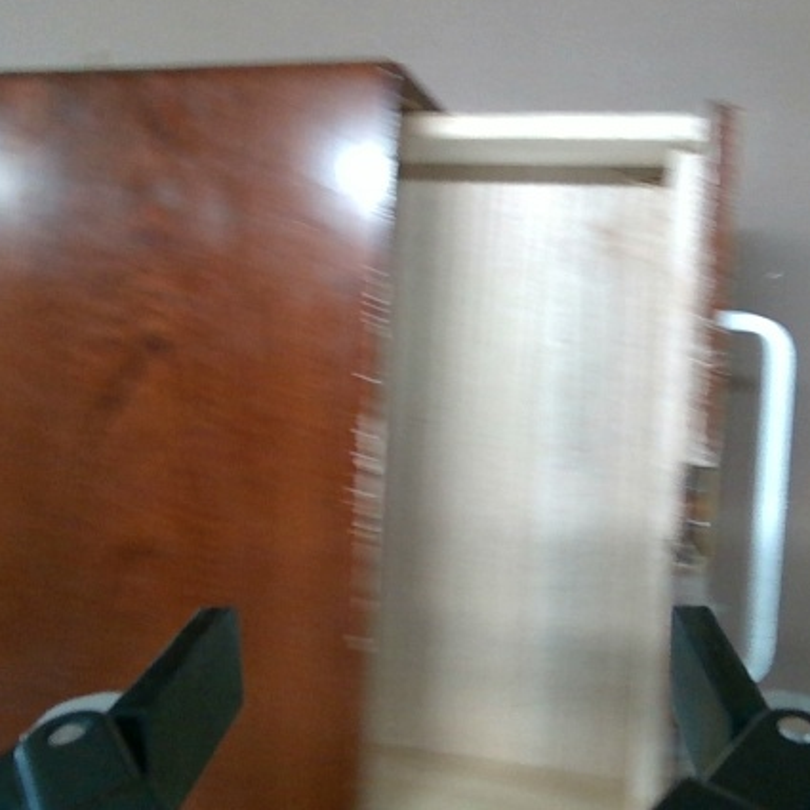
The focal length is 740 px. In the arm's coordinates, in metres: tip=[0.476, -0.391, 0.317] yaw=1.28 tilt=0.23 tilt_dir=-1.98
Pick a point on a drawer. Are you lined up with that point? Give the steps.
Drawer: at (530, 469)
Where the gripper would land: (545, 473)
Error right in the image ~ -0.007 m
Error up in the image ~ 0.001 m
Image right, in the arm's axes = (cos(yaw), sin(yaw)) = (cos(1.28), sin(1.28)) = (0.287, 0.958)
Image up, in the arm's axes = (-sin(yaw), cos(yaw)) = (-0.958, 0.287)
Move = error right * image right + error up * image up = -0.007 * (0.287, 0.958) + 0.001 * (-0.958, 0.287) = (-0.003, -0.006) m
Target = tip + move = (0.476, -0.391) + (-0.003, -0.006) = (0.473, -0.397) m
Distance to move = sqrt((-0.003)**2 + (-0.006)**2) = 0.007 m
Lined up (within 0.02 m)? 0.007 < 0.02, so yes
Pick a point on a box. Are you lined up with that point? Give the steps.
Box: at (132, 412)
Where the gripper would land: (545, 473)
Error right in the image ~ -0.168 m
Error up in the image ~ 0.034 m
Image right, in the arm's axes = (cos(yaw), sin(yaw)) = (cos(1.28), sin(1.28)) = (0.287, 0.958)
Image up, in the arm's axes = (-sin(yaw), cos(yaw)) = (-0.958, 0.287)
Move = error right * image right + error up * image up = -0.168 * (0.287, 0.958) + 0.034 * (-0.958, 0.287) = (-0.081, -0.151) m
Target = tip + move = (0.476, -0.391) + (-0.081, -0.151) = (0.395, -0.542) m
Distance to move = sqrt((-0.081)**2 + (-0.151)**2) = 0.171 m
Lined up (within 0.02 m)? 0.171 >= 0.02, so no
